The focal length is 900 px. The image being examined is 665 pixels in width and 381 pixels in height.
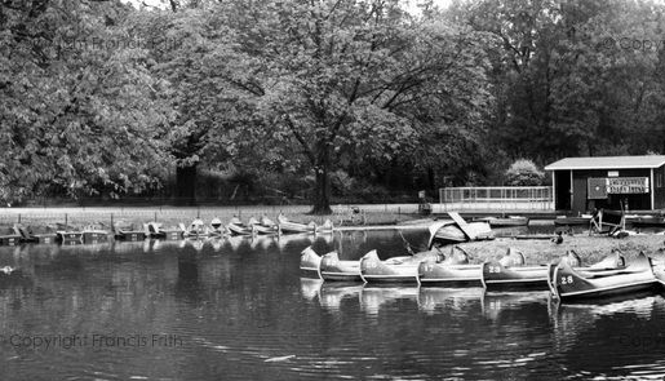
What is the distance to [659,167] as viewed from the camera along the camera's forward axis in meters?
50.5

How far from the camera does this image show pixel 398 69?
5937 centimetres

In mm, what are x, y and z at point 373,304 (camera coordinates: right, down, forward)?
(1059, 2900, 22934)

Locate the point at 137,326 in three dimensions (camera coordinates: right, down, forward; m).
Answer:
(-4.19, 2.93, 19.74)

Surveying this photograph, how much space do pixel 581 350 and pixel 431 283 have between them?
398 inches

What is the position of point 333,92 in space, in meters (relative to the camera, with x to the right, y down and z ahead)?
(0.10, -6.20, 56.94)

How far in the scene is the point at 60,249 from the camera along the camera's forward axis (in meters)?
41.4

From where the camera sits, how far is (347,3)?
196ft

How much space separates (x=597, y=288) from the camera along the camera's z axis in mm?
21992

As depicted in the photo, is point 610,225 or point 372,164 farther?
point 372,164

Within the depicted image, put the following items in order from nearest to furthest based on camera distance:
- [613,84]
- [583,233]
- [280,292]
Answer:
1. [280,292]
2. [583,233]
3. [613,84]

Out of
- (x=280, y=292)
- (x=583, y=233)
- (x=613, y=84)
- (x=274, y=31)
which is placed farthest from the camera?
(x=613, y=84)

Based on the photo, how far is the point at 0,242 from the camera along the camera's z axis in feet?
147

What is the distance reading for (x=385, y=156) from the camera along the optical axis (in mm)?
66761

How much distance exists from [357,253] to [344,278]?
10.0 m

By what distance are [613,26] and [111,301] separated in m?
59.0

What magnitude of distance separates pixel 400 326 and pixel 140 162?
3033 centimetres

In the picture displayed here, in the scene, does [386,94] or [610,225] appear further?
[386,94]

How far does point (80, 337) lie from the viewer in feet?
60.2

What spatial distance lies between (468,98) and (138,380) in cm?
4964

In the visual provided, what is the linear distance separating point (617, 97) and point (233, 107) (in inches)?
1310

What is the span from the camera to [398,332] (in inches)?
724

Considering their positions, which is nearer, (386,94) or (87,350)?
(87,350)
